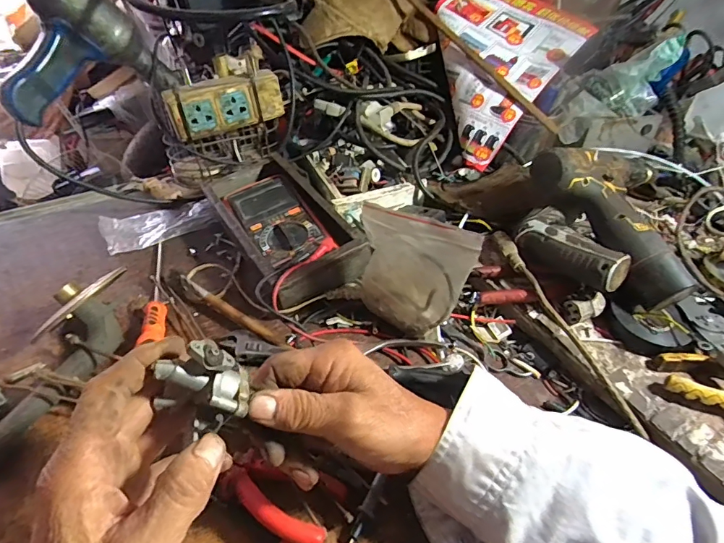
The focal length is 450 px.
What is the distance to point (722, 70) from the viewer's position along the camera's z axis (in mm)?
806

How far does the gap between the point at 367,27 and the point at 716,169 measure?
21.18 inches

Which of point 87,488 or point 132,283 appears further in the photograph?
point 132,283

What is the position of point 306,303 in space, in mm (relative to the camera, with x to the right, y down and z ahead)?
(-57, 33, 457)

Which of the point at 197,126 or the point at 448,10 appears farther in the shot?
the point at 448,10

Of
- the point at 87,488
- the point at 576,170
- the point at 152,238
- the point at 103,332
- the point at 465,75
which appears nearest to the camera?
the point at 87,488

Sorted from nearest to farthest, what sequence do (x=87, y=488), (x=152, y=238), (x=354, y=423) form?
(x=87, y=488)
(x=354, y=423)
(x=152, y=238)

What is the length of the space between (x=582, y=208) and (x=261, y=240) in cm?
34.1

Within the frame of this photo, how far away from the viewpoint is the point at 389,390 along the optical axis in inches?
11.27

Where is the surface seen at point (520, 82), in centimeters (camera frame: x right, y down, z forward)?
(21.7, -25.9, 61.2)

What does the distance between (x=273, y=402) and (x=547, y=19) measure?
2.276 ft

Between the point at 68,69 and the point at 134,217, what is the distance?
0.555ft

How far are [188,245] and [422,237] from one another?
30.6 centimetres

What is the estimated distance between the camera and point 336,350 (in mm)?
286

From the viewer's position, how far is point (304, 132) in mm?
660

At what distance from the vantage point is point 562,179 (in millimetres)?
452

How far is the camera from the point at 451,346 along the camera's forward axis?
0.44 m

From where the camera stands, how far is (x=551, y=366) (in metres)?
0.43

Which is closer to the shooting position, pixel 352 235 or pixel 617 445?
pixel 617 445

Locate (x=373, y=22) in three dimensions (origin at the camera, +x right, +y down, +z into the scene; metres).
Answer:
(0.017, -0.360, 0.656)

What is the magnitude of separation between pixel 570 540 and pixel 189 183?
0.59 m

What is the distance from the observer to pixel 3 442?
13.35 inches

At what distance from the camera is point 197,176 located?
0.62 meters
